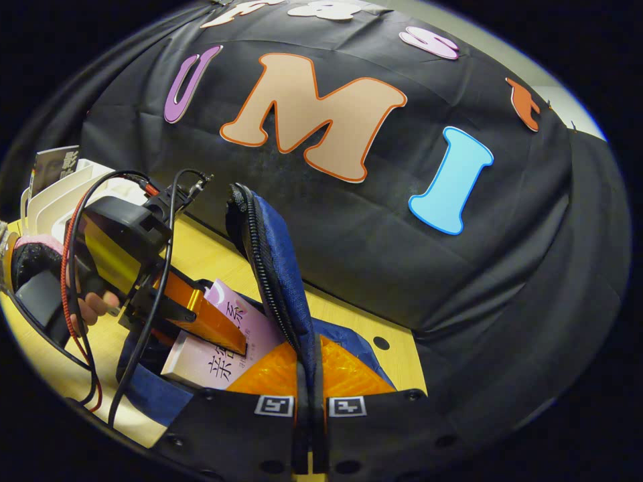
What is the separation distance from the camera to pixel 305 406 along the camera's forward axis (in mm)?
62

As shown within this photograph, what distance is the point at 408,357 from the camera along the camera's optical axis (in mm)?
452

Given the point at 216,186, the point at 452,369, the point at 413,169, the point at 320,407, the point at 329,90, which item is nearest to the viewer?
the point at 320,407

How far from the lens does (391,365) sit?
406mm

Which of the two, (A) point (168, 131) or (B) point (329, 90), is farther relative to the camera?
(A) point (168, 131)

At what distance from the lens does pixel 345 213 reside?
478mm

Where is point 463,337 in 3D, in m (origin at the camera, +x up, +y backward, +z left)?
(-0.367, -0.540, -0.491)

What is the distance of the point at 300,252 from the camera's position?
0.529 m

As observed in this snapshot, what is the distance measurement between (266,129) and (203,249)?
36.9cm

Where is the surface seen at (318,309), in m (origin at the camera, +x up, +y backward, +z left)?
(-0.193, -0.505, 0.006)

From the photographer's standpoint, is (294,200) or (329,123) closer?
(329,123)

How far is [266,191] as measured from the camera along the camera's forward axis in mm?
479

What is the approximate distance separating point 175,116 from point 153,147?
143 millimetres

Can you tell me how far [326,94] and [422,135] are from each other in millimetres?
240

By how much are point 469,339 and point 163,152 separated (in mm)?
1218

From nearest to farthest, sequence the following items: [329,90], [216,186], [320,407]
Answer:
[320,407], [329,90], [216,186]

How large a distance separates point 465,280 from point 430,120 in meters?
0.496

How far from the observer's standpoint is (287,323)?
4.02 inches

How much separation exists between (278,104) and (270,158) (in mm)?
149

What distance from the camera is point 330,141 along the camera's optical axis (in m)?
0.413

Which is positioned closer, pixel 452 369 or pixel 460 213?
pixel 460 213

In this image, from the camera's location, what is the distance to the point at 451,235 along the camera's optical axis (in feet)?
1.572

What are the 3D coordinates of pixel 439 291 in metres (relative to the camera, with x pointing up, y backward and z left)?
(-0.160, -0.531, -0.338)
